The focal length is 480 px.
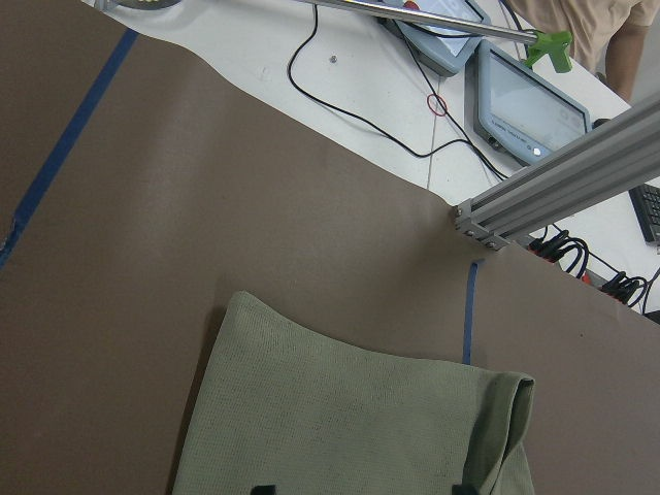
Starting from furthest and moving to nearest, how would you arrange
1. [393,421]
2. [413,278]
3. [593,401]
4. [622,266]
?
[622,266], [593,401], [413,278], [393,421]

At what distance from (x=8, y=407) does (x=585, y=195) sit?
475 mm

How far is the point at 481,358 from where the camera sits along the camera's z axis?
48.7 cm

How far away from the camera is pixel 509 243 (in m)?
0.533

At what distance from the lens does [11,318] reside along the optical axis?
295 millimetres

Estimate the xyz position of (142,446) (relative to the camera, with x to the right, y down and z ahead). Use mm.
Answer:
(-120, 126, 307)

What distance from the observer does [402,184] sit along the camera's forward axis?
516 mm

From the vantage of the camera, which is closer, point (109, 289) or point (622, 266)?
point (109, 289)

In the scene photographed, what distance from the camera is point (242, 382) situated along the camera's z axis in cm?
35.3

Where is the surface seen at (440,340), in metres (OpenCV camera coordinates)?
(0.108, 0.088, 0.468)

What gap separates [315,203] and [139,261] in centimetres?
16.7

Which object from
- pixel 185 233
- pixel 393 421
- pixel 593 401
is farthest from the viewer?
pixel 593 401

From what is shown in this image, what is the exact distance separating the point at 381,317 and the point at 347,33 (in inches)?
19.02

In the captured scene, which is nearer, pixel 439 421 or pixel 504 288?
pixel 439 421

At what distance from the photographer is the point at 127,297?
0.334 metres

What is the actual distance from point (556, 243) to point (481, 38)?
40.2 cm

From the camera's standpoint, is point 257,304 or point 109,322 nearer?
point 109,322

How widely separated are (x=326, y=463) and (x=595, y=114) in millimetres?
1021

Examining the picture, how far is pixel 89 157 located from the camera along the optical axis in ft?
1.162

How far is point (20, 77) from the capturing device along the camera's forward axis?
0.348 meters

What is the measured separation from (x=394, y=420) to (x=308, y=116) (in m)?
0.398

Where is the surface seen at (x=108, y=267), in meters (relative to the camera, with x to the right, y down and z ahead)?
(-0.155, 0.012, 0.335)

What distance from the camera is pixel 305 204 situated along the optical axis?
442mm
